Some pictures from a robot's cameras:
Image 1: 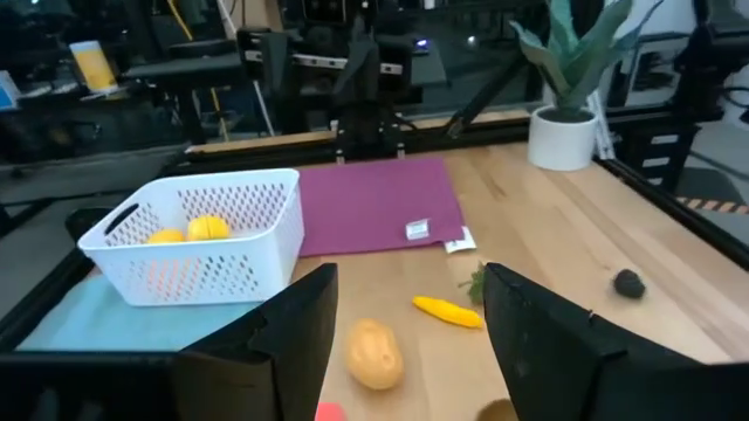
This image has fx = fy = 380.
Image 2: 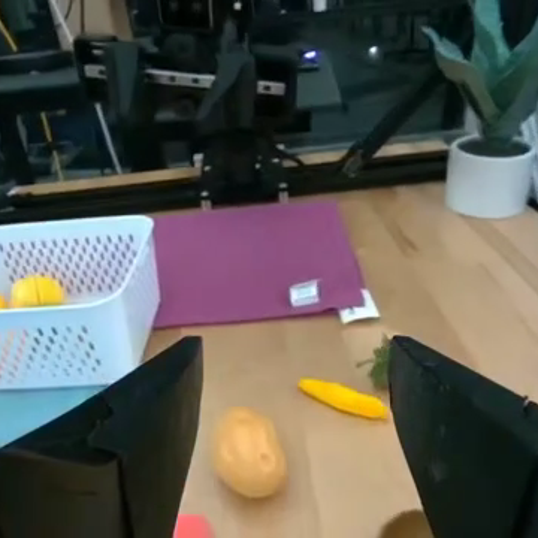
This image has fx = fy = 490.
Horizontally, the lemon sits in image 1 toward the left.
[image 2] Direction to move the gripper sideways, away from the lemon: right.
